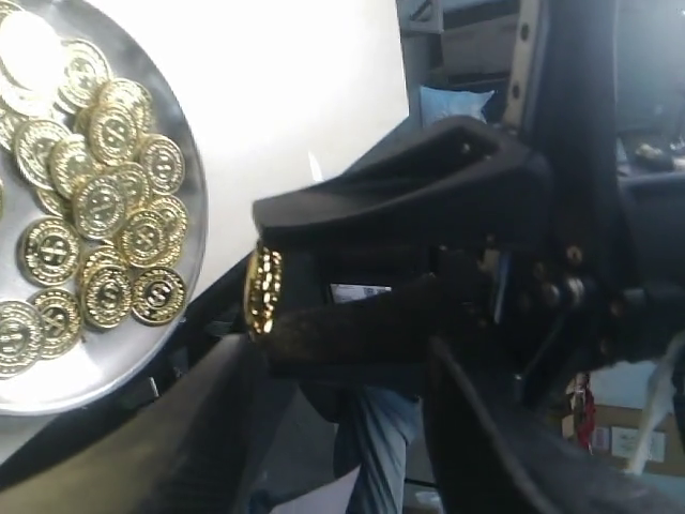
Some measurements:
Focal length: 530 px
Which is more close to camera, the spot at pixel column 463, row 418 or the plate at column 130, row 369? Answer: spot at pixel column 463, row 418
